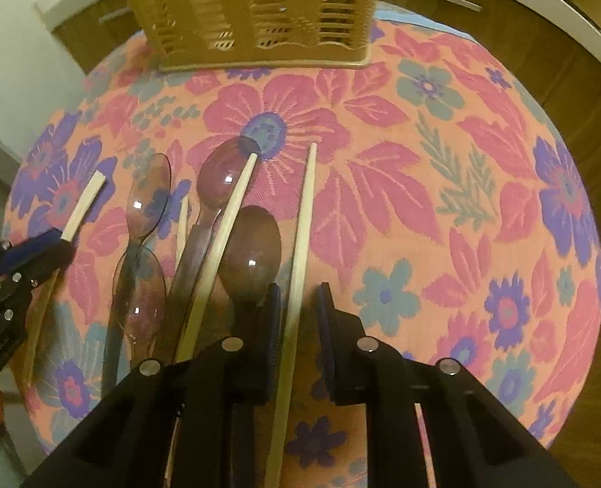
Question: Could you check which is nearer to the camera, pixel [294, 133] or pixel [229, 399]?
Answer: pixel [229, 399]

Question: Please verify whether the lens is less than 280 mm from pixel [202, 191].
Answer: yes

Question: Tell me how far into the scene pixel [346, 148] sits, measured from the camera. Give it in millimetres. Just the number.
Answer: 150

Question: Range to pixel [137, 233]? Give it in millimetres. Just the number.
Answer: 142

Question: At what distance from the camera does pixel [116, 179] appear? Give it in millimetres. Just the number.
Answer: 153

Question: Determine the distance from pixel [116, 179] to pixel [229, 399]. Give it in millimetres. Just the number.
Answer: 168

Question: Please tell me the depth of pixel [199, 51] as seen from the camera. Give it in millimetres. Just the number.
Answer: 160

